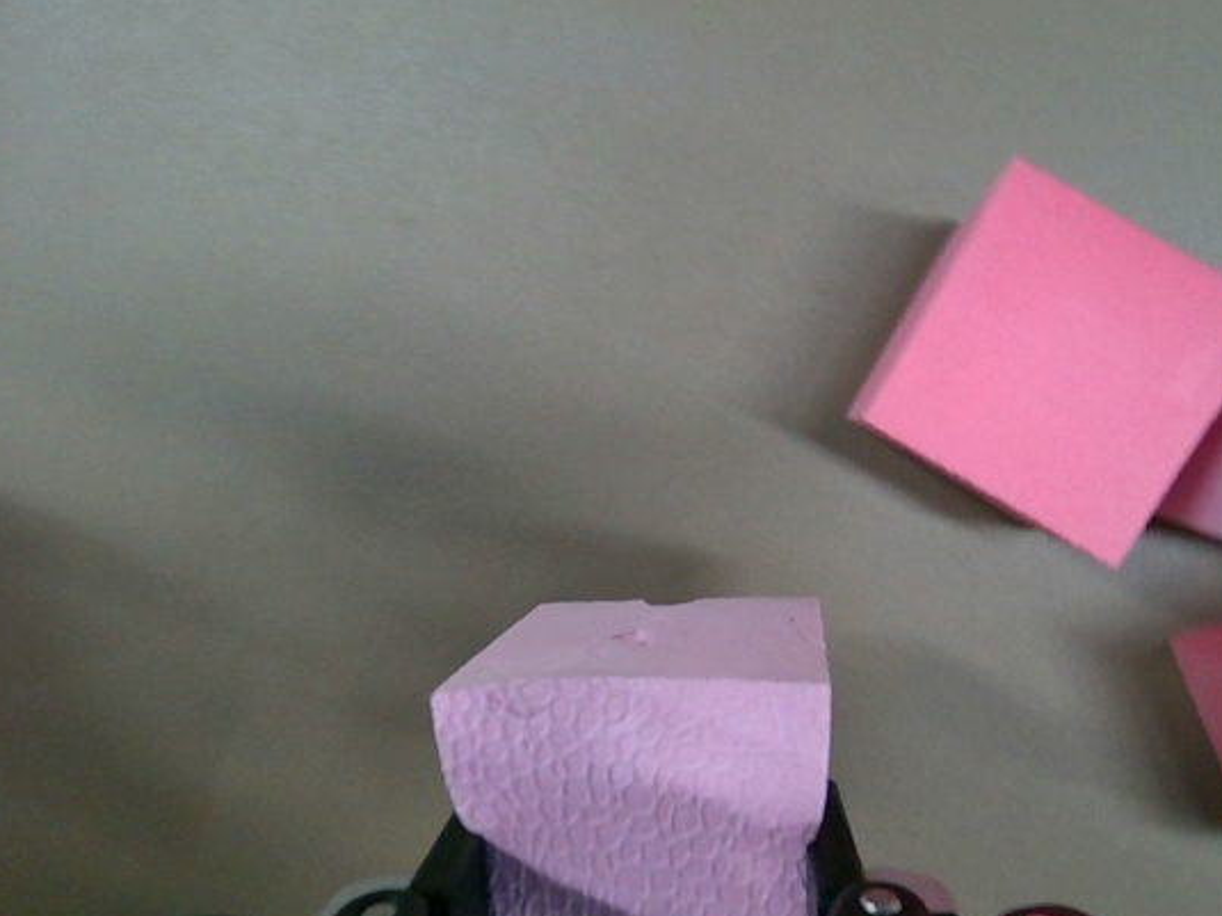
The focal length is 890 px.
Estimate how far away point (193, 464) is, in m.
0.260
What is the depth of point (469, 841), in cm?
13.5
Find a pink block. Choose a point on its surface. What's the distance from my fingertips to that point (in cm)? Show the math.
Where the fingertips would meet: at (653, 818), depth ≈ 16.4 cm
Pink block: at (1063, 357), depth ≈ 17.3 cm
Forward = object depth − fingertip depth = 17.3 − 16.4 = 0.9 cm
Right of the fingertips ≈ 8.0 cm
Down from the fingertips ≈ -8.7 cm
Straight-line distance = √(forward² + right² + down²) = √(0.9² + 8.0² + (-8.7)²) = 11.9 cm
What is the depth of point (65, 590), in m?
0.269
